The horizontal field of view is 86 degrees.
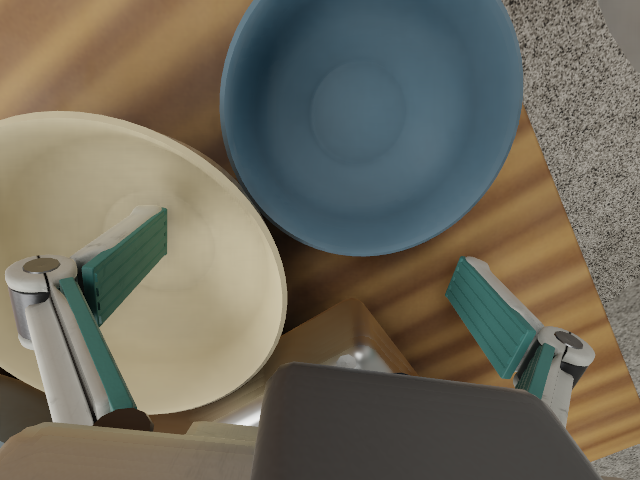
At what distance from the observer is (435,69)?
14.5 centimetres

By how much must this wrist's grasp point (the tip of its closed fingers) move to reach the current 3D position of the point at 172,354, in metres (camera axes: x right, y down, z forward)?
(-0.079, 0.056, 0.016)

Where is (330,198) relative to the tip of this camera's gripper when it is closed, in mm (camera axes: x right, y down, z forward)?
(7, -27, -7)

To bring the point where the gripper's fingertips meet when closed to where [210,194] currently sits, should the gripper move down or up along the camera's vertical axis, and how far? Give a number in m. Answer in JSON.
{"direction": "up", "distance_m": 0.029}

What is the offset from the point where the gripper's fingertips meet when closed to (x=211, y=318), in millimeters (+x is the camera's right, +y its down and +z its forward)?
(-59, 37, 19)

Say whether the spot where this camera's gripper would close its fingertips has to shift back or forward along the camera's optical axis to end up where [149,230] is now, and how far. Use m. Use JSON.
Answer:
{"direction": "back", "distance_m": 0.030}

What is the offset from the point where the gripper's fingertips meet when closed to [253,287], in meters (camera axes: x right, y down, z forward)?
(-0.033, 0.018, 0.007)

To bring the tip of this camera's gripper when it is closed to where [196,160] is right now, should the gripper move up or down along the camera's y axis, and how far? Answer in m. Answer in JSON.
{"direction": "up", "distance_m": 0.034}

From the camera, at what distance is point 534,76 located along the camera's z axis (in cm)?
84.6

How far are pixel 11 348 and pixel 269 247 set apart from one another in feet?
0.432

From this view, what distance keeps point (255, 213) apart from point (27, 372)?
0.134 metres

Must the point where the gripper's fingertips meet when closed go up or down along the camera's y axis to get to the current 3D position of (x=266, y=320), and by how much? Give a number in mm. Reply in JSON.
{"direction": "down", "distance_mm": 31}

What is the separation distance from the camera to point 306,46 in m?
0.140

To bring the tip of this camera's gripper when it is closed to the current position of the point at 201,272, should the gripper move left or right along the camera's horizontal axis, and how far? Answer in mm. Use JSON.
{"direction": "left", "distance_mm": 64}

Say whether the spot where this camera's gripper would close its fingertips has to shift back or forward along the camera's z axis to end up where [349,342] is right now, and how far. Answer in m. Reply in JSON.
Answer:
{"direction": "back", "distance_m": 0.028}

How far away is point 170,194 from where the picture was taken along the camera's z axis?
0.561 ft

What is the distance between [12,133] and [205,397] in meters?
0.131

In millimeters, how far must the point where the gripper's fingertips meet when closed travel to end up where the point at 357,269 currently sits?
38

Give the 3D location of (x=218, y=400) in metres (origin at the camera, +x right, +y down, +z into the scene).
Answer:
(-0.050, 0.079, 0.168)

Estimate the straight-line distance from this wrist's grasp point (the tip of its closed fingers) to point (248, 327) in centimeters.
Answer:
5.1
